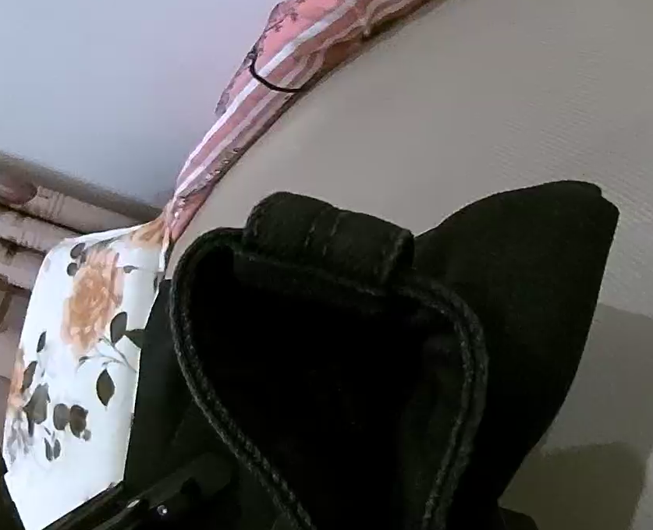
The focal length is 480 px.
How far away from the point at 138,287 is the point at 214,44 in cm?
39.0

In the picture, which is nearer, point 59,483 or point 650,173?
point 650,173

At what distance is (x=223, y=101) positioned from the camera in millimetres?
524

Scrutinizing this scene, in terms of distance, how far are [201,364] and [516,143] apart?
0.633 feet

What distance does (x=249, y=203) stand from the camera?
48.9 centimetres

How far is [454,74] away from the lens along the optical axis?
0.278 meters

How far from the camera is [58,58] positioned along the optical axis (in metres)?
0.702

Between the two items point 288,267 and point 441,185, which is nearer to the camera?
point 288,267

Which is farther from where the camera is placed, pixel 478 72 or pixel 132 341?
pixel 132 341

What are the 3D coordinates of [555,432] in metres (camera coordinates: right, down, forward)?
(0.077, 0.056, 0.143)

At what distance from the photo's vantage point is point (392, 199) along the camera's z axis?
28.1 cm

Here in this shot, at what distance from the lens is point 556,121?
0.652 ft

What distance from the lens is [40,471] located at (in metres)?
0.681

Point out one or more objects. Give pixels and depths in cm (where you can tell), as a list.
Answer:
- pants (371, 383)
- floral cloth (84, 334): 74.1 cm

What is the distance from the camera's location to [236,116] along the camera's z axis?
0.507 m

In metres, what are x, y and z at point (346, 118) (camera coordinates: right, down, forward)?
(0.013, -0.118, 0.375)

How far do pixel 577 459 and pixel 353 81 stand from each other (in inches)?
13.57

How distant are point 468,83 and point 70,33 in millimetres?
697
